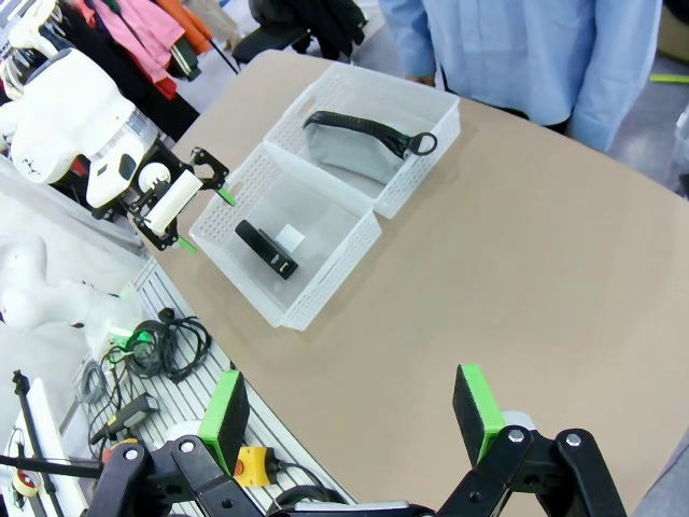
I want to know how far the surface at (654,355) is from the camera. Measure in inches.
14.1 in.
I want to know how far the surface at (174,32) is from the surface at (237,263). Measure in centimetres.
152.1 cm.
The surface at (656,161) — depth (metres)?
1.238 m.
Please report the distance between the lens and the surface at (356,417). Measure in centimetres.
49.3 cm.
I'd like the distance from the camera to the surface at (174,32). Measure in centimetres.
151.3 cm.
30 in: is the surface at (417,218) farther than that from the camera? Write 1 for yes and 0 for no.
0
